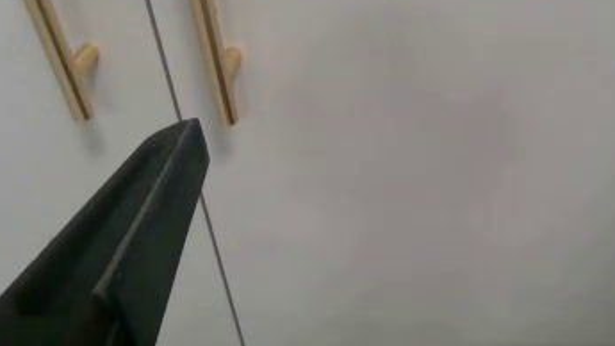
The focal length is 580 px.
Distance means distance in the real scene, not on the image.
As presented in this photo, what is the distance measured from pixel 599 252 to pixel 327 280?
0.19 meters

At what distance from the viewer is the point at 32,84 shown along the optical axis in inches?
13.56

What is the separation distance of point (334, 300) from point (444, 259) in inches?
3.77

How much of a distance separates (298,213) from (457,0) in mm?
175

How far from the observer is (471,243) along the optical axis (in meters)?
0.38

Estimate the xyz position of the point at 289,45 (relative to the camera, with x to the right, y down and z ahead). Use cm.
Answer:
(-0.8, -6.7, 30.2)

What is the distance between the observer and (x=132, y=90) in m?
0.34

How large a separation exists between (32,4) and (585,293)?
0.39 meters

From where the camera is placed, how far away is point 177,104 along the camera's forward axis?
1.114 ft

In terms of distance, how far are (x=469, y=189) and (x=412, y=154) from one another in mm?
45

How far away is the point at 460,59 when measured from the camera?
0.29 metres

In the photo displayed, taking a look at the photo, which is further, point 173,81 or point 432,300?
point 432,300

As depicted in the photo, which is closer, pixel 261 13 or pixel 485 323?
pixel 261 13

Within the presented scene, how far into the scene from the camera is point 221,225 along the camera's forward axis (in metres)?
0.40

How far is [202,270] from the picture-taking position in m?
0.43

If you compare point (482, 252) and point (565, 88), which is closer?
point (565, 88)

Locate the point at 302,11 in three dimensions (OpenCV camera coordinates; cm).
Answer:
(-0.2, -8.1, 28.8)

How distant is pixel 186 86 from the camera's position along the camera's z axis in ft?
1.08

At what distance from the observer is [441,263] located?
1.291ft

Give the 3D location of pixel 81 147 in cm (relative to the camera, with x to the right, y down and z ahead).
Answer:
(-13.7, -1.6, 37.1)

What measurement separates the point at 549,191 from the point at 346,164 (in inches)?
4.96
